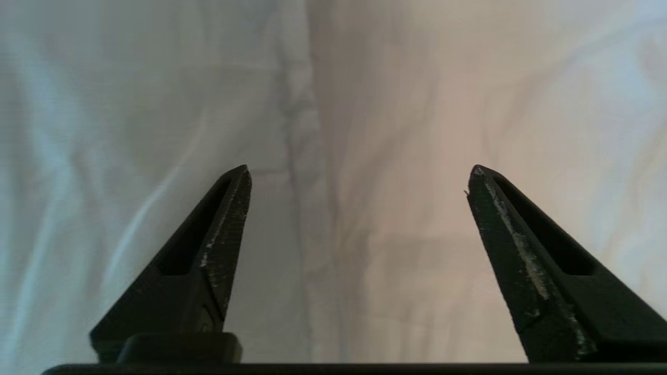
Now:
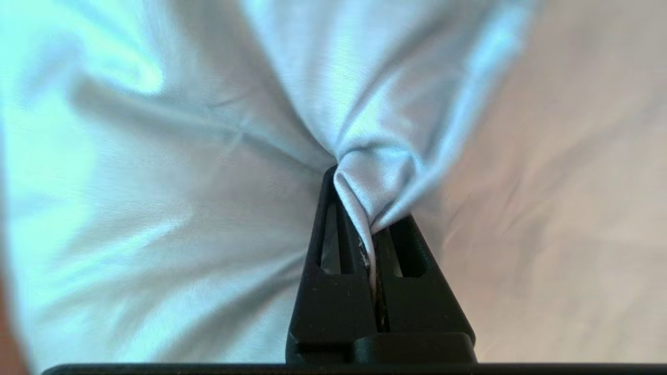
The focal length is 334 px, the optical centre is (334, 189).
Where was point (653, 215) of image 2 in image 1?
[450, 210]
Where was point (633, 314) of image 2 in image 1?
[458, 310]
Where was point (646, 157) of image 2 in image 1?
[430, 155]
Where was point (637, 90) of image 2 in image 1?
[405, 93]
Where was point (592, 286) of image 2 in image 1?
[417, 291]
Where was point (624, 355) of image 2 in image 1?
[461, 352]
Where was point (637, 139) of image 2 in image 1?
[417, 140]
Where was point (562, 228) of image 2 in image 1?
[378, 240]
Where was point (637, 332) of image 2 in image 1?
[466, 327]
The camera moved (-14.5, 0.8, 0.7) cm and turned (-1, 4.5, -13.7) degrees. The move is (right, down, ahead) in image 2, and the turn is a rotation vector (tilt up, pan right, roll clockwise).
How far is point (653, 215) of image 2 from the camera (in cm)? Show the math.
In image 1: (450, 210)
Lens distortion: too large to triangulate
Estimated depth ≈ 19.9 cm
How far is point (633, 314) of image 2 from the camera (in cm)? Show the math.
In image 1: (458, 310)
Lens distortion: too large to triangulate
Estimated depth ≈ 20.3 cm
